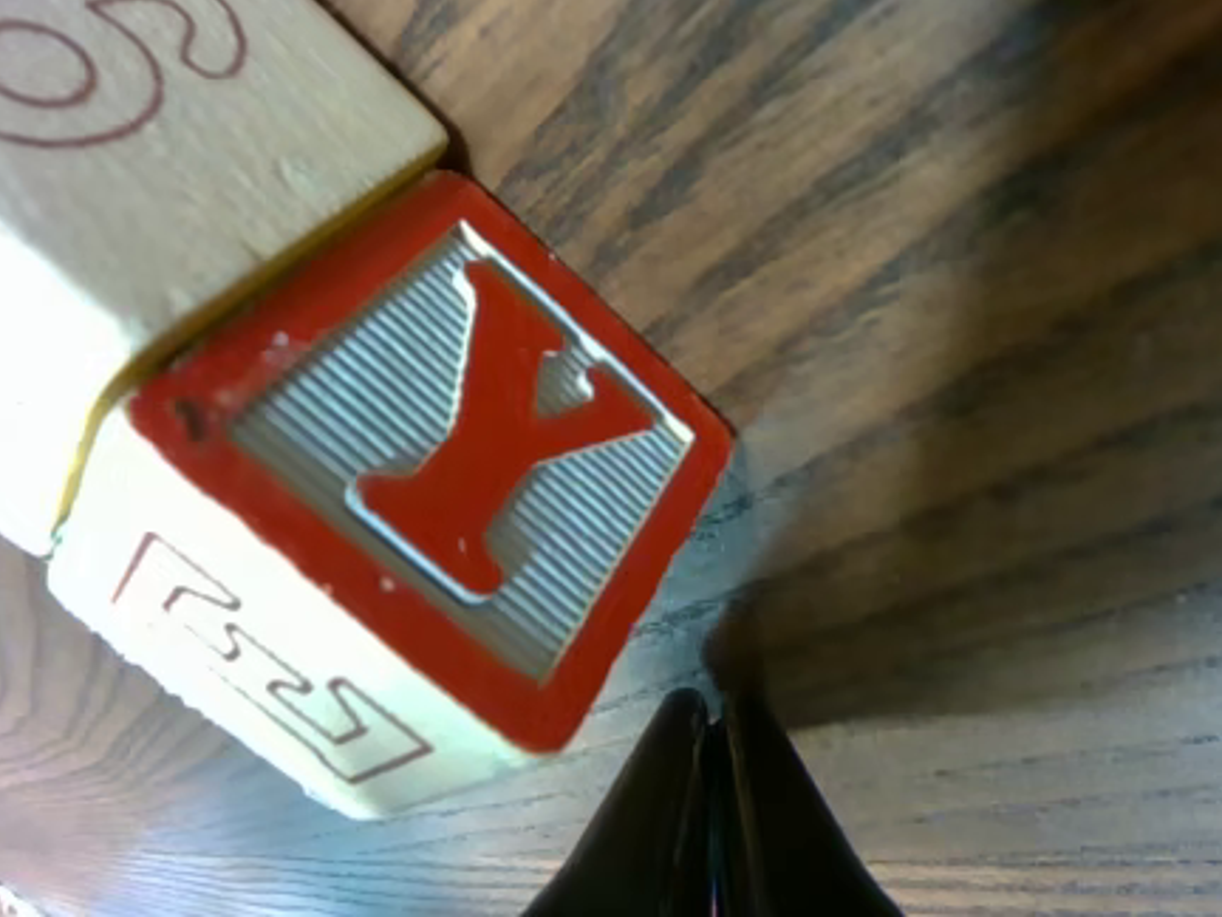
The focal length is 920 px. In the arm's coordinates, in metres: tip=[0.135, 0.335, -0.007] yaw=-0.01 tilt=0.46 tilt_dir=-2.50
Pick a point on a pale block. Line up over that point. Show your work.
Pale block: at (111, 123)
Spot straight below the gripper: (721, 709)
Gap right in the image ≈ -0.029 m
Gap up in the image ≈ 0.068 m
Image right, in the arm's axes = (cos(yaw), sin(yaw)) = (cos(-0.01), sin(-0.01)) = (1.000, -0.010)
Image up, in the arm's axes = (-sin(yaw), cos(yaw)) = (0.010, 1.000)
Move = gap right × image right + gap up × image up = -0.029 × (1.000, -0.010) + 0.068 × (0.010, 1.000) = (-0.028, 0.068) m
Goal = tip + move = (0.135, 0.335) + (-0.028, 0.068) = (0.107, 0.403) m
Length of the move = √((-0.028)² + 0.068²) = 0.074 m
Lined up before the move (within 0.02 m)? 0.074 ≥ 0.02, so no
